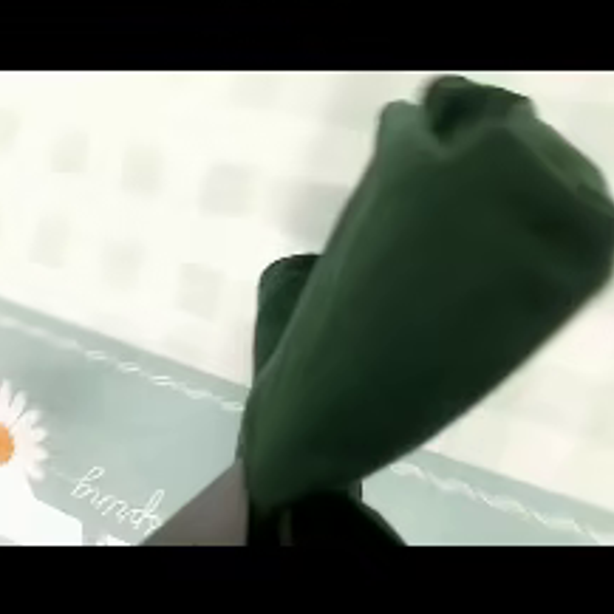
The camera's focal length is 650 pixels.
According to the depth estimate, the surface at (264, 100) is 0.49 metres from the camera.
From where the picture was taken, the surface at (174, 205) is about 0.52 metres away.
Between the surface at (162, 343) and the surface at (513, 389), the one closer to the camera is the surface at (513, 389).
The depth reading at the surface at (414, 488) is 0.46 metres.
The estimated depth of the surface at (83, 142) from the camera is 0.55 metres.
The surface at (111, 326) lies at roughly 0.55 metres from the camera.
